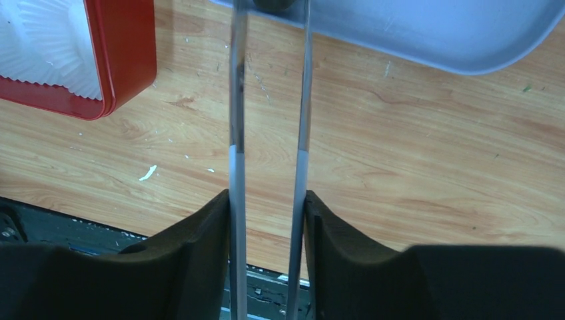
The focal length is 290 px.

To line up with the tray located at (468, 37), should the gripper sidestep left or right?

Right

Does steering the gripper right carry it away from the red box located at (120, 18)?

Yes

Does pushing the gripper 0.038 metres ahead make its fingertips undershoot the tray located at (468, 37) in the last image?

Yes

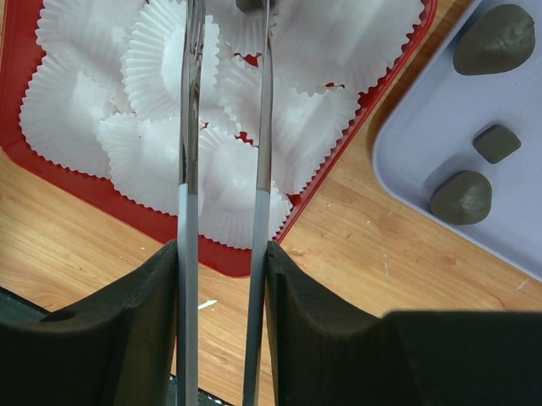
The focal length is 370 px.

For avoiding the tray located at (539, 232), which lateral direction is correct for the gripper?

Left

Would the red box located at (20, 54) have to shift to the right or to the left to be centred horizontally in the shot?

Right

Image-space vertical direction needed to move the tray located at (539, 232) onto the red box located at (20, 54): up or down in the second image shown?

Up

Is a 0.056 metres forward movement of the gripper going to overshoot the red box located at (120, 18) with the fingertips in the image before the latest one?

No

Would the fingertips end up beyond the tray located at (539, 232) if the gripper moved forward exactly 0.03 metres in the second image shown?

No

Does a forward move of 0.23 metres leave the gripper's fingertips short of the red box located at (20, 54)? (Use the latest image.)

No

